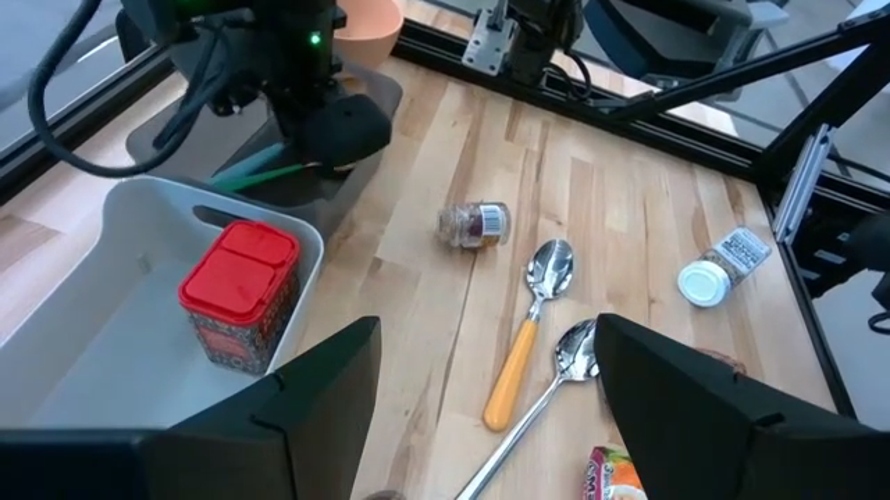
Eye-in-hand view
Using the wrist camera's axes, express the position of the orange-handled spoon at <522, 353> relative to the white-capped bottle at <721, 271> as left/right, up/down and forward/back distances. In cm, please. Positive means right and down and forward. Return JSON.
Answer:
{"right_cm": -20, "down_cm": 6, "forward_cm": -7}
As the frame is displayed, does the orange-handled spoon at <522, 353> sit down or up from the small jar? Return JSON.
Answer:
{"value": "down"}
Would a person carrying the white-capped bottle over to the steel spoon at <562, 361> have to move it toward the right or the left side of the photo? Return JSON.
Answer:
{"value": "left"}
